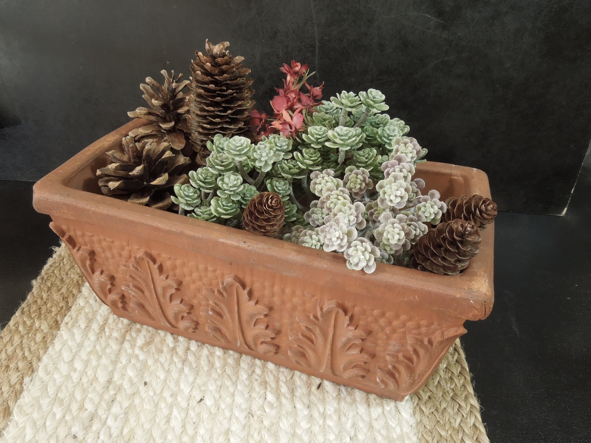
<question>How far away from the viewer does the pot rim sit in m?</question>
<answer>0.360m.</answer>
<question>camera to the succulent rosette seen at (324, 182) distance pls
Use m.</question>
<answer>0.374m.</answer>
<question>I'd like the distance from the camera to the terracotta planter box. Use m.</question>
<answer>0.384m.</answer>
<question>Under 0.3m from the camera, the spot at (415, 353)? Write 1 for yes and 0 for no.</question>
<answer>0</answer>
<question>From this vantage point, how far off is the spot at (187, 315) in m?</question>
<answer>0.443m.</answer>
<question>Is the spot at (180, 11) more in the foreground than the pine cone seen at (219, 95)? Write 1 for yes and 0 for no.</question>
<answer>0</answer>
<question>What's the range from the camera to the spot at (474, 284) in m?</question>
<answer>0.334m.</answer>
